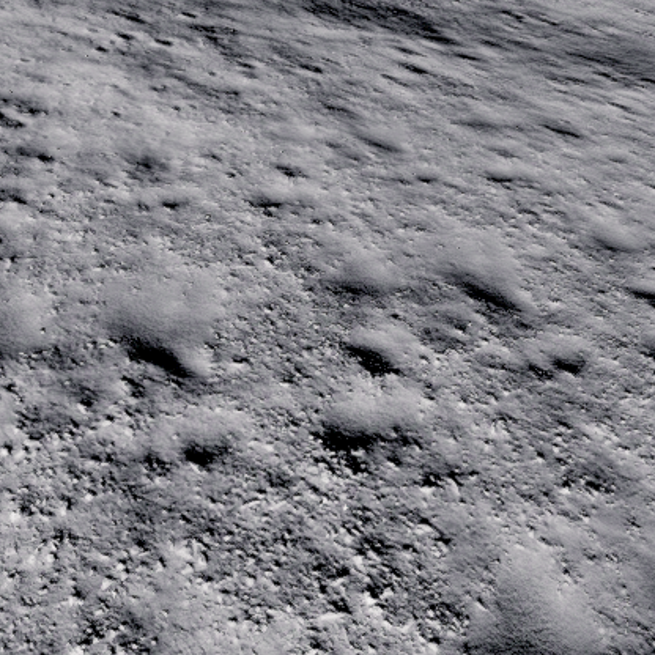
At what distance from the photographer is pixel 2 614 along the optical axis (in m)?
3.99

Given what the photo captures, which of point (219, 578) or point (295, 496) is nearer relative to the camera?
point (219, 578)

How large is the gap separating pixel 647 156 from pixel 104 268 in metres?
10.0

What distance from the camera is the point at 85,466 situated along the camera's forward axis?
4.75 metres

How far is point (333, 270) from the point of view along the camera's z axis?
667 cm

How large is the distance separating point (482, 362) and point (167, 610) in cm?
380

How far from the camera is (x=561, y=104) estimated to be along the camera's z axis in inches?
429

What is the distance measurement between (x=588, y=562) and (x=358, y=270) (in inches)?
160

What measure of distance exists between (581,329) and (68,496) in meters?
5.77

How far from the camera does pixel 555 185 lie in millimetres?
8473

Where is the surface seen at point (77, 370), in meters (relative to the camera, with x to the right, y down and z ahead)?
(-2.54, 0.42, 5.43)

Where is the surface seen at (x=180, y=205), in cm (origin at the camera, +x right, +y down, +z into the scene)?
(-214, -182, 746)

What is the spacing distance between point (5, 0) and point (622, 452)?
55.3 ft

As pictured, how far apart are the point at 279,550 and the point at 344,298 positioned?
3.02 metres

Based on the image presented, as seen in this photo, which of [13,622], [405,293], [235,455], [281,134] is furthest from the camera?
[281,134]

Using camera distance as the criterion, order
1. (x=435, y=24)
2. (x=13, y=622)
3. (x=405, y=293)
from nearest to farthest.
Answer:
1. (x=13, y=622)
2. (x=405, y=293)
3. (x=435, y=24)

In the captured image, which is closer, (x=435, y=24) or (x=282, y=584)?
(x=282, y=584)

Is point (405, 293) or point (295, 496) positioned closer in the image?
point (295, 496)

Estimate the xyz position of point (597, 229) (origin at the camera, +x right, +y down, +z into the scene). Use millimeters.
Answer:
(4315, -1578, 7633)

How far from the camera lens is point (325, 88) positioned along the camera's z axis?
34.9 ft

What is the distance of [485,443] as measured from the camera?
504 centimetres

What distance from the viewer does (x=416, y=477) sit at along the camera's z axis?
15.7 feet

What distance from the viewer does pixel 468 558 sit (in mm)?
4316
